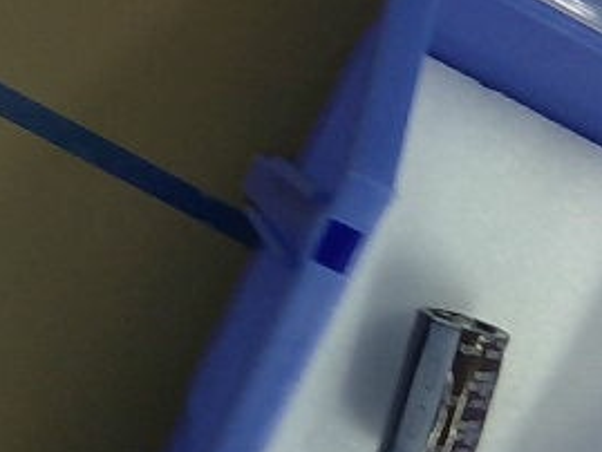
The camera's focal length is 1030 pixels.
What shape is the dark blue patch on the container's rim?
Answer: It is roughly a square, slightly tilted.
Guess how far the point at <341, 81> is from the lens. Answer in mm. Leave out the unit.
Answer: 339
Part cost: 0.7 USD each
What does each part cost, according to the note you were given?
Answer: 0.7 USD
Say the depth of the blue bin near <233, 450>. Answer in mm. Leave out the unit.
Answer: 245
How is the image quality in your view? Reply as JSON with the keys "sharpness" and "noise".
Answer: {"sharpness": "somewhat soft", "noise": "grainy"}
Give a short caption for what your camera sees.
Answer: Small metallic part in a blue-walled container
